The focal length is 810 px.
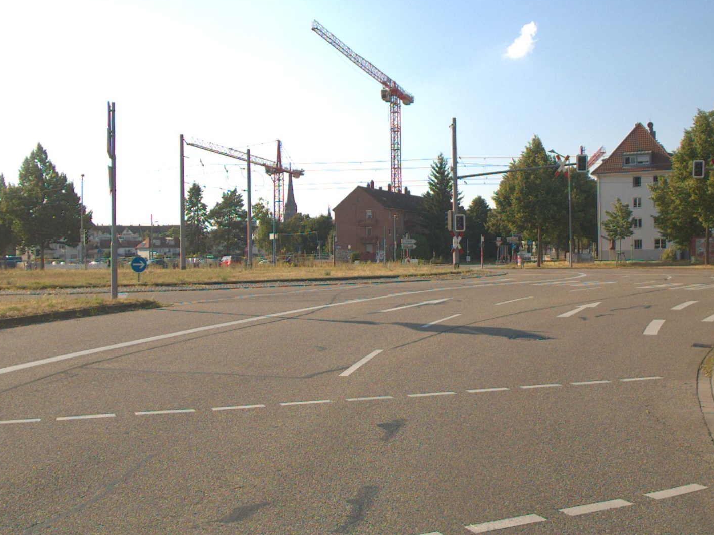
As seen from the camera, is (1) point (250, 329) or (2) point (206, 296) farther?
(2) point (206, 296)

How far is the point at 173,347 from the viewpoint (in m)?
13.1

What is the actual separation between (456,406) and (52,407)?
3979 millimetres

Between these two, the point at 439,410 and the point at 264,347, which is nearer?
the point at 439,410

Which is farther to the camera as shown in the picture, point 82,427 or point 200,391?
point 200,391

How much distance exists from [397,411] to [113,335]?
8.59 meters

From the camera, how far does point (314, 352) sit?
12.4m

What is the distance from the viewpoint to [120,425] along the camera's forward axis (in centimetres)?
726

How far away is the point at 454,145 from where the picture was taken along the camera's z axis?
4822cm

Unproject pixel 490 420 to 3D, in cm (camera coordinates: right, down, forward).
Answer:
(122, 133, 743)

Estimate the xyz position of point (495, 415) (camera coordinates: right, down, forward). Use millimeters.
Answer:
(1302, 1326, 7646)

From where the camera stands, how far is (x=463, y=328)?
15843mm

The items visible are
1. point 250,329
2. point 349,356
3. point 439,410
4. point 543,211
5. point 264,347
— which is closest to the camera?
point 439,410

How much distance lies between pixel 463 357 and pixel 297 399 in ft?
13.0

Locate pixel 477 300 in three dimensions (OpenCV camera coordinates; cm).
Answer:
(341, 89, 2303)

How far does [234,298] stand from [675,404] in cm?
1783

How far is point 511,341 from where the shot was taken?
44.5ft

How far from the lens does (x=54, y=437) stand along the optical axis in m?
6.75

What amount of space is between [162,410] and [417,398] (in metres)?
2.59

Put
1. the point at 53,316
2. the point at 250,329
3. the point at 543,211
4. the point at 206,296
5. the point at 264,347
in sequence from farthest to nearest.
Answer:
1. the point at 543,211
2. the point at 206,296
3. the point at 53,316
4. the point at 250,329
5. the point at 264,347

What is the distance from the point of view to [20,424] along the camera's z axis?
7.31 meters

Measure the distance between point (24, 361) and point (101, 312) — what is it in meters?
7.98

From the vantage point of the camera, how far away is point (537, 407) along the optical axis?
317 inches
